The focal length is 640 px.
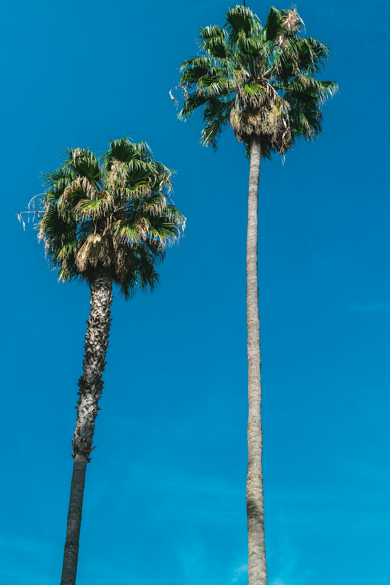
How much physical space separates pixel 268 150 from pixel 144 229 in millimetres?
4228

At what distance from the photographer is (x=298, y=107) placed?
17781mm

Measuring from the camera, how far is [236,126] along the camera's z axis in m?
17.0

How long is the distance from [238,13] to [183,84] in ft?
7.83

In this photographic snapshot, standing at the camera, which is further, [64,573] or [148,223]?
[148,223]

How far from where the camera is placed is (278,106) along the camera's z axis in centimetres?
1691

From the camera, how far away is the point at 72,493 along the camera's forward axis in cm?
1302

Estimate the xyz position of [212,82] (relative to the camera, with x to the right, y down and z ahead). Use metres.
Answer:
(0.47, -5.67, 17.34)

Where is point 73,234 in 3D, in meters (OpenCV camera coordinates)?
(-3.21, -1.52, 16.94)

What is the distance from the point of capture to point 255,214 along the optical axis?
611 inches

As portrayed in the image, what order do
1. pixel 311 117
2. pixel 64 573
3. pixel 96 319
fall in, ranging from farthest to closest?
pixel 311 117, pixel 96 319, pixel 64 573

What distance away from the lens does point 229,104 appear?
1752 centimetres

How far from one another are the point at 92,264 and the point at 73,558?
22.7ft

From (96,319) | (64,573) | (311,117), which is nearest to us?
(64,573)

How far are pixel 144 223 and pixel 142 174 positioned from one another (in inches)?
59.1

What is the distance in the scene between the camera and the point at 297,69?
1719cm

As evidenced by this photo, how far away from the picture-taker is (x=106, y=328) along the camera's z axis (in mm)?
15188

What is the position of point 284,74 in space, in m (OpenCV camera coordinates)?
(2.42, -5.91, 17.47)

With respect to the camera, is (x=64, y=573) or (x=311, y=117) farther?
(x=311, y=117)

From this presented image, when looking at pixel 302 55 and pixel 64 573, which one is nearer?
pixel 64 573

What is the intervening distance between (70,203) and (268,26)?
727 cm

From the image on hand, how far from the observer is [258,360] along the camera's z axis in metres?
13.0

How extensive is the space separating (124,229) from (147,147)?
3117 millimetres
